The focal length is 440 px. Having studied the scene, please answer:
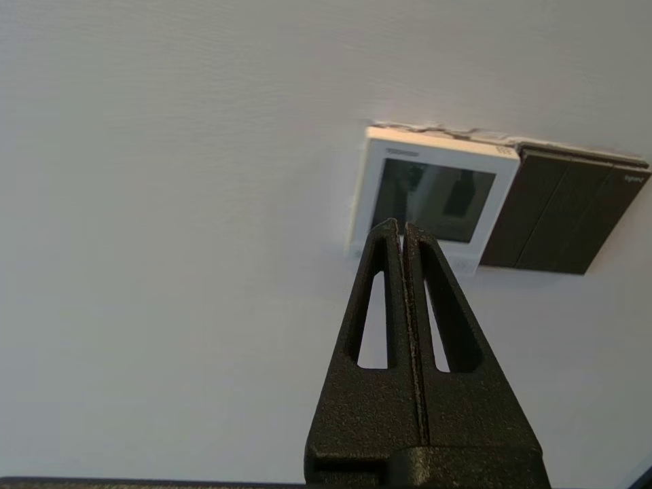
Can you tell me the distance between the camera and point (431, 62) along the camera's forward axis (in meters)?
0.20

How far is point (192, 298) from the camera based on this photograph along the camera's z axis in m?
0.29

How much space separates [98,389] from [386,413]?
33.3 cm

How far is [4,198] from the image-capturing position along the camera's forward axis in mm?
246

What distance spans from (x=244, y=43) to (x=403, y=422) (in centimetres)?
18.0

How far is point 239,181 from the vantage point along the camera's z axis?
0.24 meters

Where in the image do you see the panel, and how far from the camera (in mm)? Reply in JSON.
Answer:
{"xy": [439, 201], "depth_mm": 225}

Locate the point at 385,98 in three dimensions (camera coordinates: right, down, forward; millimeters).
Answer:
(29, -71, 215)

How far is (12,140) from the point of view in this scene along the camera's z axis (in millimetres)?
227

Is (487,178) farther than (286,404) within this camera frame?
No

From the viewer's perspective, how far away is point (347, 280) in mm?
287

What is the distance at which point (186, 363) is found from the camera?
0.33 m

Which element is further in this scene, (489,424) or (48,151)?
(48,151)

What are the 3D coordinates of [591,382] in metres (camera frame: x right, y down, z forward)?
(0.232, 0.120, 0.364)

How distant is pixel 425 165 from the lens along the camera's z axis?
21.5cm

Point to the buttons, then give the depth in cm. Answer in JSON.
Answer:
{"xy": [463, 264], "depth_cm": 24.8}

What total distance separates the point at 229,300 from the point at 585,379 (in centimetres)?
30.6

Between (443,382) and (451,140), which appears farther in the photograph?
(451,140)

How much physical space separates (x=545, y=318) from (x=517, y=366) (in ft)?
0.18
